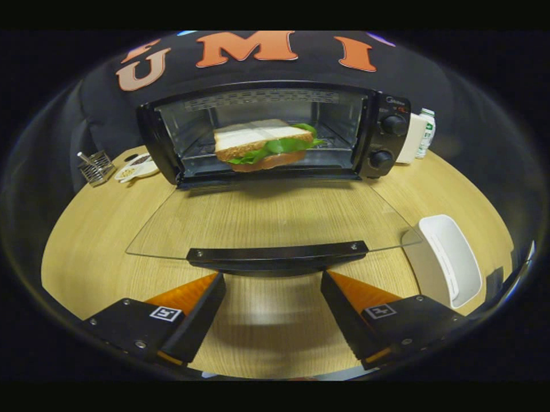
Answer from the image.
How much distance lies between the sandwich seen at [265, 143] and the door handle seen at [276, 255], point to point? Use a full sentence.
The door handle seen at [276, 255] lies at a distance from the sandwich seen at [265, 143] of about 150 mm.
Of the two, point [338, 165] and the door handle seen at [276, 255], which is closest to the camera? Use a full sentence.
Checking point [338, 165] against the door handle seen at [276, 255], the one with less depth is the door handle seen at [276, 255].
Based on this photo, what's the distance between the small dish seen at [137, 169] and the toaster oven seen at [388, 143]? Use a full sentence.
The Euclidean distance from the small dish seen at [137, 169] to the toaster oven seen at [388, 143] measures 553 mm.
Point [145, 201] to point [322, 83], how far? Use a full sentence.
Taking depth into account, point [145, 201] and point [322, 83] are 357 mm apart.
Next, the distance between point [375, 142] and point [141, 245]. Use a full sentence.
From point [375, 142] to point [141, 245] it is 365 mm.
